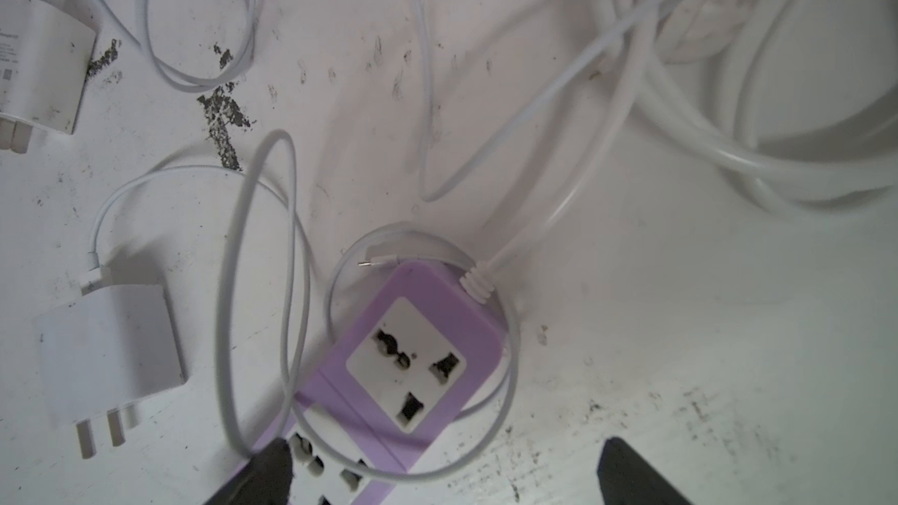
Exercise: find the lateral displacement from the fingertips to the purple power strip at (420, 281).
0.8 cm to the left
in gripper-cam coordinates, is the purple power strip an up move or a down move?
up
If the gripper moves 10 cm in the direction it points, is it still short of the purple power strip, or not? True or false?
false
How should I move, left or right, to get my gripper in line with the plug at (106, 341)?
left
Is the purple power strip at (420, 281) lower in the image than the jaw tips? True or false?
false
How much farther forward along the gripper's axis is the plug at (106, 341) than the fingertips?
6.2 cm
